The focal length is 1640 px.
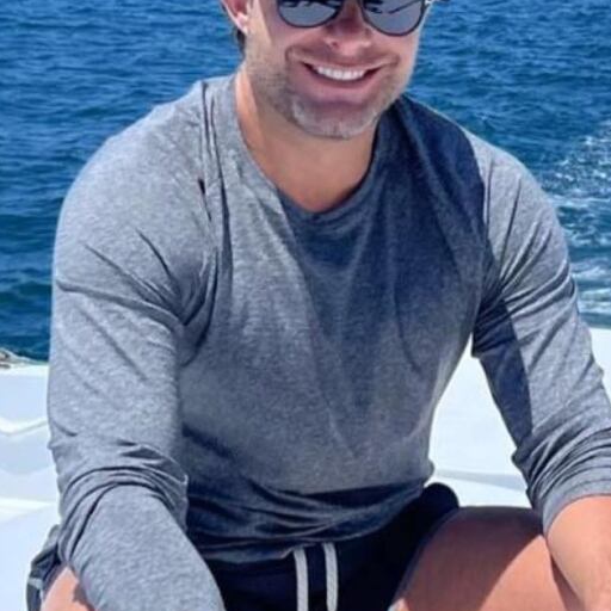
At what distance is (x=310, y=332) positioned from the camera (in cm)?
208

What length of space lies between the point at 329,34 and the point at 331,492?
0.59 metres

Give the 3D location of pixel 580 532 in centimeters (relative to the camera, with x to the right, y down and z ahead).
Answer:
(33, 28, 199)

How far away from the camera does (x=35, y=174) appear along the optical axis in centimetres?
1349

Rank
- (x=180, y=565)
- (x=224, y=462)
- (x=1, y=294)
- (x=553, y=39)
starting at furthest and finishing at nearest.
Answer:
1. (x=553, y=39)
2. (x=1, y=294)
3. (x=224, y=462)
4. (x=180, y=565)

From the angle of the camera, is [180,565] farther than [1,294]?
No

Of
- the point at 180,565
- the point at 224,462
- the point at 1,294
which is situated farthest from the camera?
the point at 1,294

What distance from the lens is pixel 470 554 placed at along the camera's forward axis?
2.10 m

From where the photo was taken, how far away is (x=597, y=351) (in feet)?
12.3

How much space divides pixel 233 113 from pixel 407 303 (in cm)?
33

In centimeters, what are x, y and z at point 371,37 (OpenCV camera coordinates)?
(8, -33, 202)

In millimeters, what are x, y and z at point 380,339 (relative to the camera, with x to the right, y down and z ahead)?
(96, 44, 2116)

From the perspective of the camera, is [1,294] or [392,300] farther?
[1,294]

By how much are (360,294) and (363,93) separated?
0.26 m

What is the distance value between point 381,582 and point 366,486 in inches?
5.0

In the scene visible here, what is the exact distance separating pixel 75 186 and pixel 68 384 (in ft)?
0.88

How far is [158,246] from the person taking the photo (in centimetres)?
198

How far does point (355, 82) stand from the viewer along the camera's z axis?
2.04 m

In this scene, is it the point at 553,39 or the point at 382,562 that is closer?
the point at 382,562

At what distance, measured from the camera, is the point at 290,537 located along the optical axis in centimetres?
214

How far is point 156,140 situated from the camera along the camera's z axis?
81.4 inches

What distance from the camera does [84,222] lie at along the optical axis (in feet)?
6.54

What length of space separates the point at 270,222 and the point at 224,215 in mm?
58
